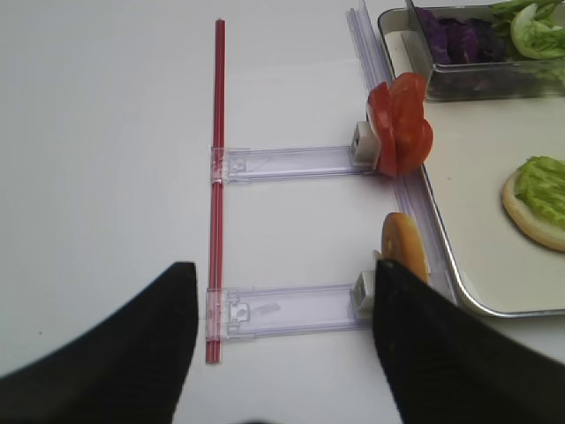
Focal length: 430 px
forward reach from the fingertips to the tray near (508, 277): 8 in
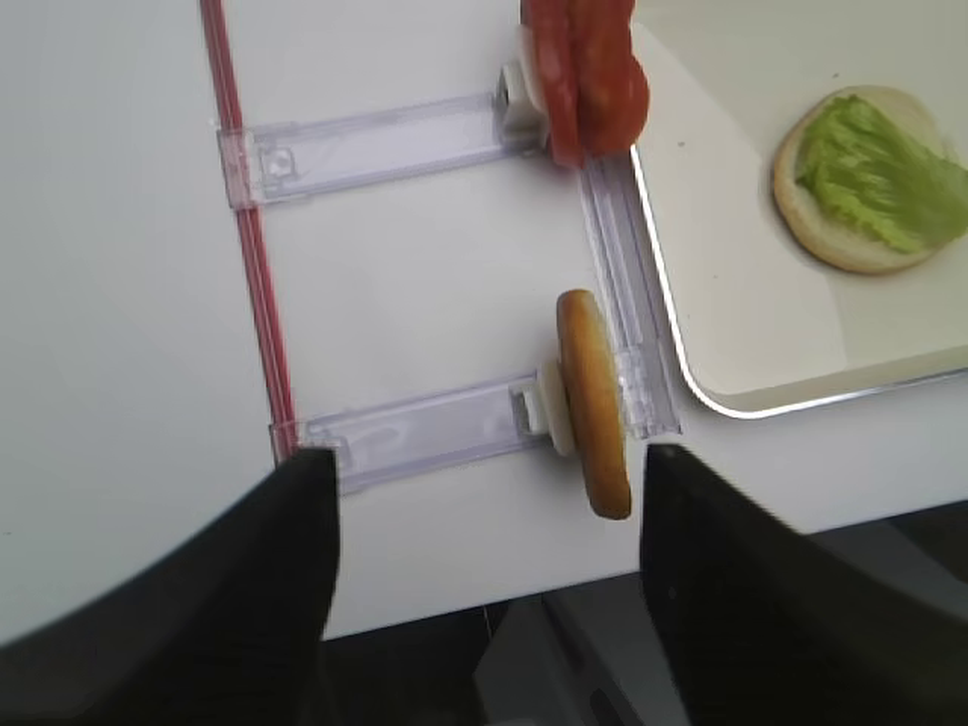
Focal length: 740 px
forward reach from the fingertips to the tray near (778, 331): 9 in
